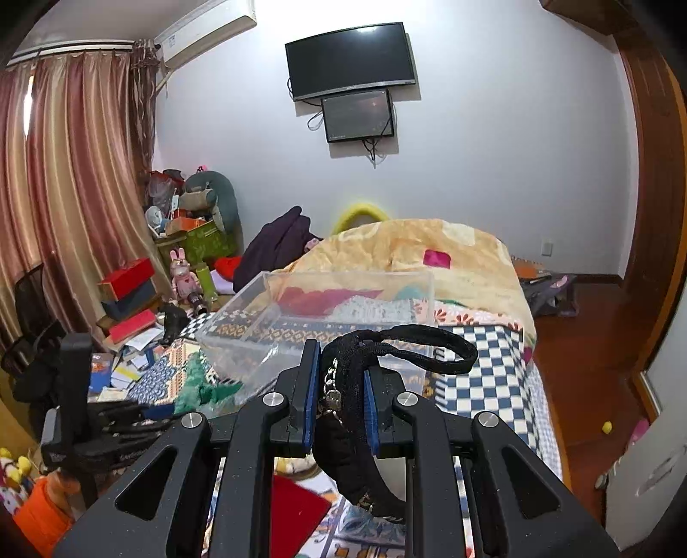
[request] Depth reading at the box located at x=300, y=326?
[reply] ~15.6 in
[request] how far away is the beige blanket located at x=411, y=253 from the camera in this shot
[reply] ~31.2 in
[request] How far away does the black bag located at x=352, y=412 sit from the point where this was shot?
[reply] ~3.8 in
